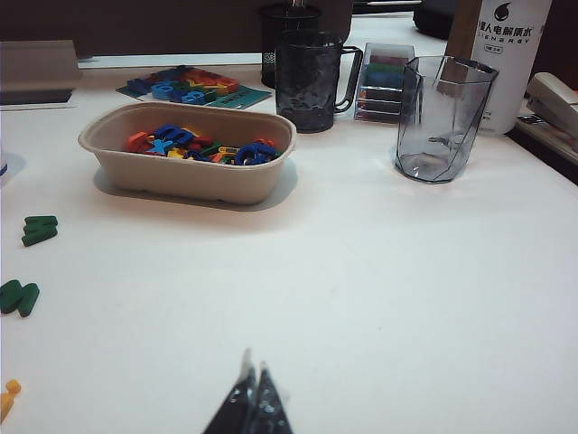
Query: How far away from the viewer does the surface at (477, 45) sit, in millimeters?
Result: Around 455 millimeters.
Query: Checking: how far is the surface at (492, 300) from the surface at (459, 110), in millimeters?
Result: Around 167 millimeters.
Query: Camera-to-surface at (273, 14) range, in millimeters?
Result: Around 559 millimeters.
Query: Camera distance of the surface at (92, 22), in millimeters?
Result: Around 595 millimeters.
